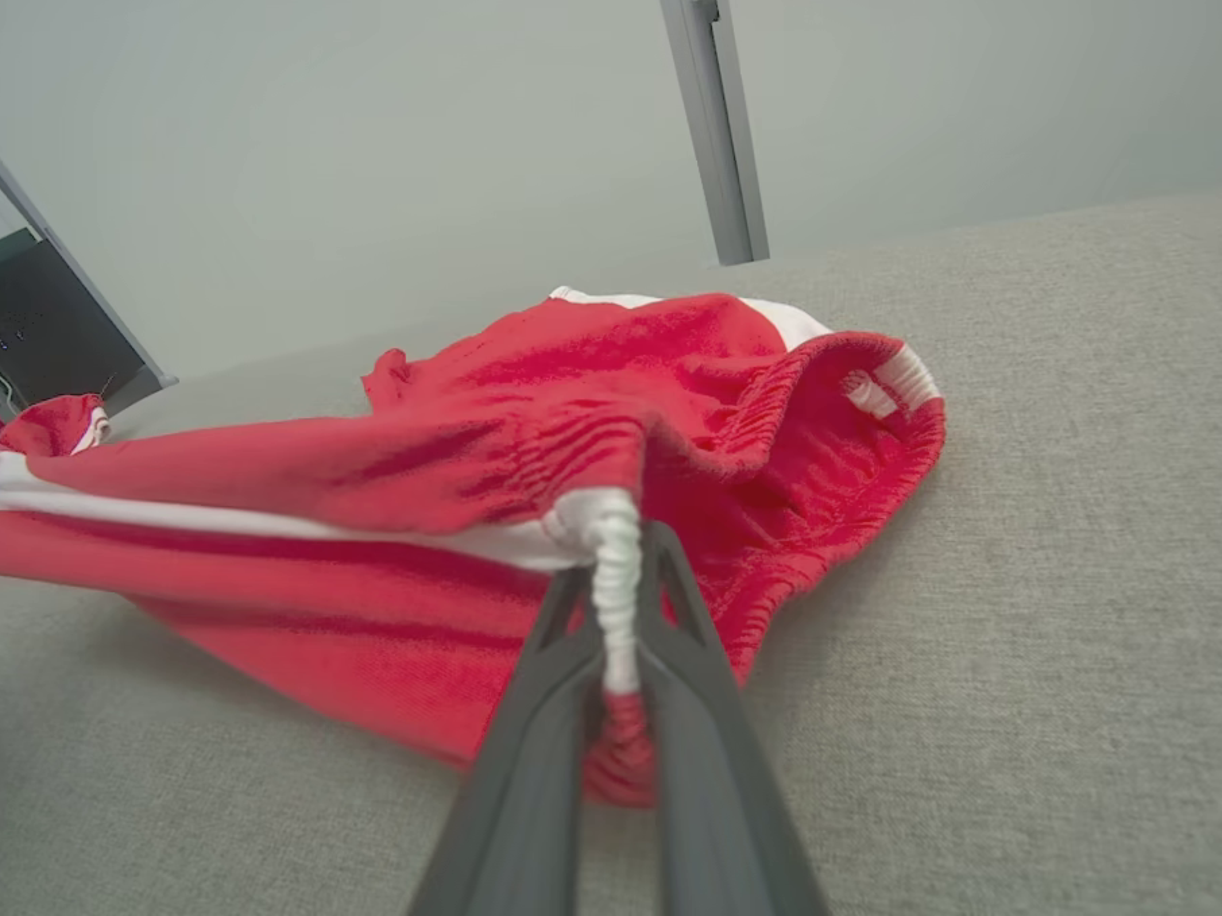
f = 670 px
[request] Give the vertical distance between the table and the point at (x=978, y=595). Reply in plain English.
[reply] Relative to the table, the height of the point at (x=978, y=595) is 0 millimetres.
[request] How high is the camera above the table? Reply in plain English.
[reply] The lens's height over the table is 162 millimetres.
